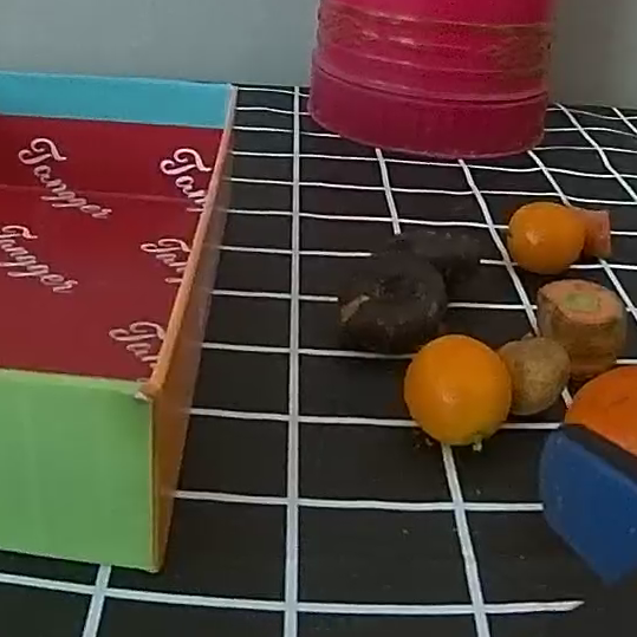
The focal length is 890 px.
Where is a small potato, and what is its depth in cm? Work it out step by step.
Pixel: (540, 366)
Edges: (530, 337), (546, 409)
Apparent size = √((546 - 530)² + (409 - 337)²) = 74 px
True size ≈ 2.3 cm
Depth = focal length · true size / apparent size = 890 · 2.3 / 74 = 27.7 cm
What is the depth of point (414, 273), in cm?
30.6
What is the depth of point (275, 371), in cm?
29.1
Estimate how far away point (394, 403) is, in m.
0.277
